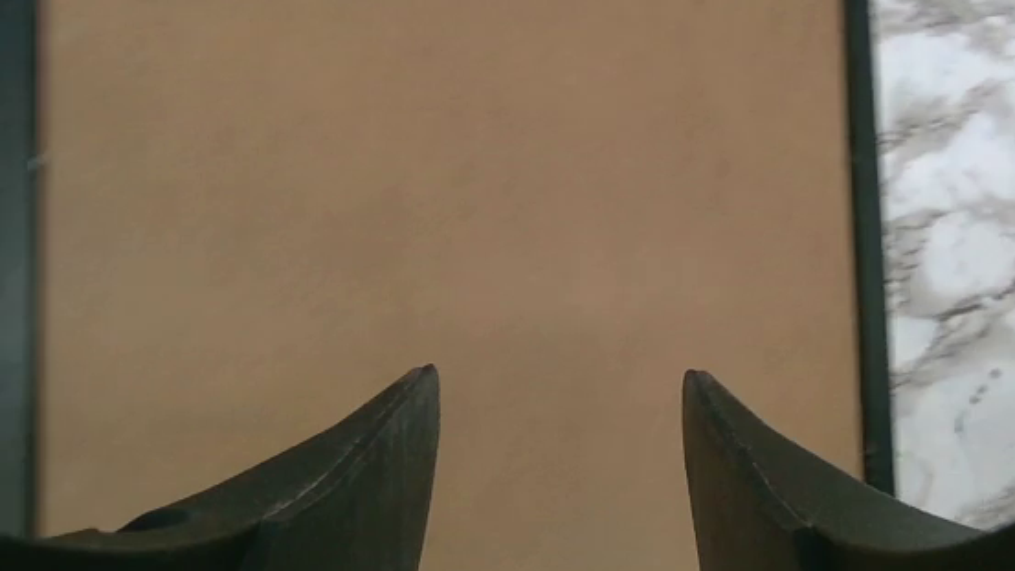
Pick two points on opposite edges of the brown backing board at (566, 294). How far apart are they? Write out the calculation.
Physical span ≈ 30.6 cm
Opposite edges: (43, 294), (854, 294)
Apparent span = 854 − 43 = 811 px
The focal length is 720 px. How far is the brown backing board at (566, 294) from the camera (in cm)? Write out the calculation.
Distance = focal length × physical span ÷ apparent span = 720 × 30.6 ÷ 811 = 27.2 cm
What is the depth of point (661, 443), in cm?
28.8
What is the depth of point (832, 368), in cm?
31.7
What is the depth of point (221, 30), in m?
0.242
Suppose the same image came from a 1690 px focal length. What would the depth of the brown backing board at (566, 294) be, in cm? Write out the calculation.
Distance = focal length × physical span ÷ apparent span = 1690 × 30.6 ÷ 811 = 63.8 cm
